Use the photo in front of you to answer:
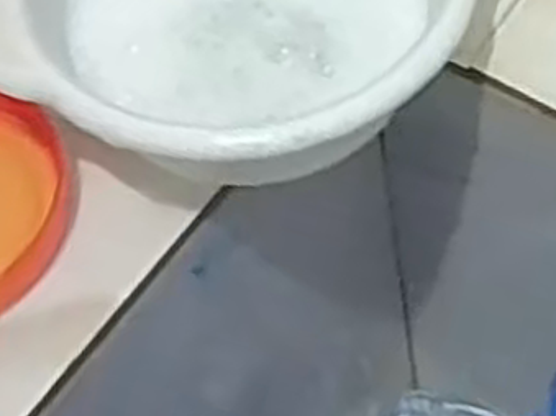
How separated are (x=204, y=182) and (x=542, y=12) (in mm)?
187

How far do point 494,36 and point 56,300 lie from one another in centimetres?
24.1

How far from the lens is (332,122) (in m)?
0.479

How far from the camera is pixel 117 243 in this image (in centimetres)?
55.3

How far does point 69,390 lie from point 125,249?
0.219ft

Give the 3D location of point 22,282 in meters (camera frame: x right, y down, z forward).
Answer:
(-0.112, 0.033, 0.541)

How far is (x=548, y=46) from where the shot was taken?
1.913 ft

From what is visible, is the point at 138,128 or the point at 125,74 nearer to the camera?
the point at 138,128

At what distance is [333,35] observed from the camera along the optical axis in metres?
0.567

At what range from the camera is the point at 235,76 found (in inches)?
22.14

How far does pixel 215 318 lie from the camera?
0.665 metres

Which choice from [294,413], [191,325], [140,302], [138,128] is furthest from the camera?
[294,413]

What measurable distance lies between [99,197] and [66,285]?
0.044 meters

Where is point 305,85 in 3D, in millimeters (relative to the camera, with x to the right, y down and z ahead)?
(13, -56, 555)

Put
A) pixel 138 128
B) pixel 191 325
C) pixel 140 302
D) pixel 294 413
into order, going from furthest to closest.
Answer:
pixel 294 413, pixel 191 325, pixel 140 302, pixel 138 128

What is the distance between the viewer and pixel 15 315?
0.543 meters

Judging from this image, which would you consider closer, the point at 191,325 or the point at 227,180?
the point at 227,180

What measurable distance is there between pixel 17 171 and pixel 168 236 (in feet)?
0.261

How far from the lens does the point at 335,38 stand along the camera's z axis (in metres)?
0.566

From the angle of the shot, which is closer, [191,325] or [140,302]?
[140,302]

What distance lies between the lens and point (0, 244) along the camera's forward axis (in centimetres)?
56.8

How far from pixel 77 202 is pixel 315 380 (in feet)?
1.183

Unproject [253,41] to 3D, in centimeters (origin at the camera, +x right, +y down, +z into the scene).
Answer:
(-1.1, -7.8, 57.2)
